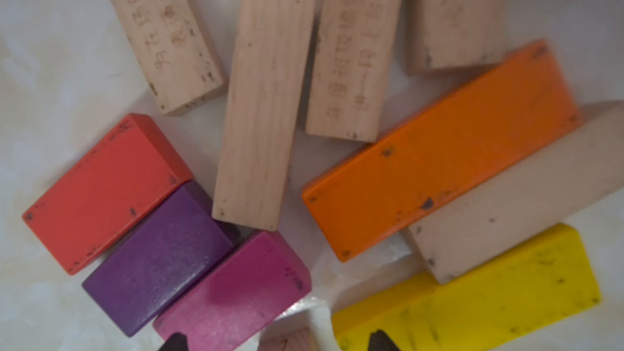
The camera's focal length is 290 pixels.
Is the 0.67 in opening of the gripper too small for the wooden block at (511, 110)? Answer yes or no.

yes

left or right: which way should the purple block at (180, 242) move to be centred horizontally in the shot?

right

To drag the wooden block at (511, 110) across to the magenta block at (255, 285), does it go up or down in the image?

down

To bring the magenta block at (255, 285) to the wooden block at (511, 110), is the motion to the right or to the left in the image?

right

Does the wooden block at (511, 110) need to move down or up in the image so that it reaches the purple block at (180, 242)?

down

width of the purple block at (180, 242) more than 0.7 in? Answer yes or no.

yes

